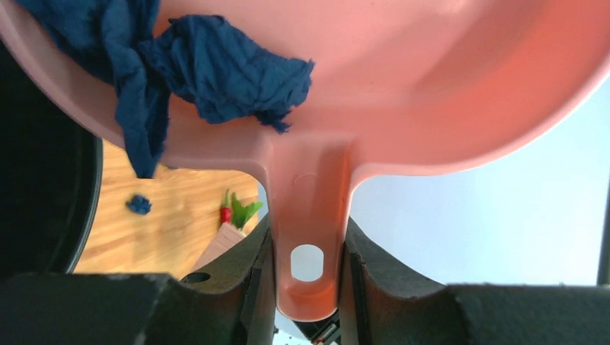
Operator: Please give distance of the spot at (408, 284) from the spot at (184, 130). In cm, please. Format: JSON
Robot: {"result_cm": 7.6}
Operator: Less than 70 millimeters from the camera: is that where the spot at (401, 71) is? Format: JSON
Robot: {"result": false}
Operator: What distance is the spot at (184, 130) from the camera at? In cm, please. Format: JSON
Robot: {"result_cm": 9.6}
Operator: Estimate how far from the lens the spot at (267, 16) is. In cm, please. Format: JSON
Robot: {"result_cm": 9.9}
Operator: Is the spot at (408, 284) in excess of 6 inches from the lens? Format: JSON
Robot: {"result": false}
